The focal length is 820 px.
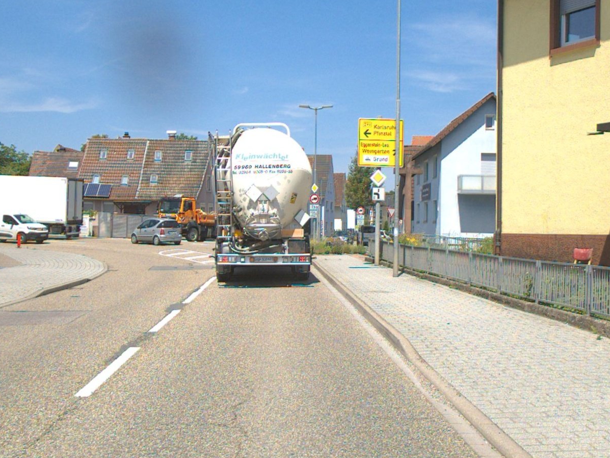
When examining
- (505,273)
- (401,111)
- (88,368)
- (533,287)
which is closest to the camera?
(88,368)

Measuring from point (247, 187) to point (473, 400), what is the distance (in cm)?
1295

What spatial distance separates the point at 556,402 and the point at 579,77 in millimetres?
11294

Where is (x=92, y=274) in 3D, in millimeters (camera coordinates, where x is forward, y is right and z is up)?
(26126, -6747, -1367)

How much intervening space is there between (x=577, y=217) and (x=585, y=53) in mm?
3139

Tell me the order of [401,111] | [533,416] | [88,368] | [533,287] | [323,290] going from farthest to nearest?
[401,111] → [323,290] → [533,287] → [88,368] → [533,416]

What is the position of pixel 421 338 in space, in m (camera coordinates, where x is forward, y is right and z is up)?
(10.29, 1.46, -1.30)

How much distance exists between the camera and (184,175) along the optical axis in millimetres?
71663

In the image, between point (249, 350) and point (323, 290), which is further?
point (323, 290)

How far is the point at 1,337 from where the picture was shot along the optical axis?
1141cm

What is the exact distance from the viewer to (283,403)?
283 inches

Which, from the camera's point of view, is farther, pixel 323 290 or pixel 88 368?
pixel 323 290

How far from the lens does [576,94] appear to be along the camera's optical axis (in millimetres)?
16739

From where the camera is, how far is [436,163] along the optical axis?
168 feet

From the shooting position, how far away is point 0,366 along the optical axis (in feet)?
29.7

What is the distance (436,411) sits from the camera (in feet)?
22.3

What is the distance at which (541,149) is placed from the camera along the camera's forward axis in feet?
57.8

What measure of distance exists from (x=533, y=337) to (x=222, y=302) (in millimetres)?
7766

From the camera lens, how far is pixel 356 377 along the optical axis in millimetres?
8450

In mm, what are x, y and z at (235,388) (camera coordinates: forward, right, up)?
(7765, -654, -1433)

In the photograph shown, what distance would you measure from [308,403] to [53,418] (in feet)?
6.99

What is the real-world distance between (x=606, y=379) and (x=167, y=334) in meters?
6.17

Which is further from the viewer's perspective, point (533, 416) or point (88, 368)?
point (88, 368)
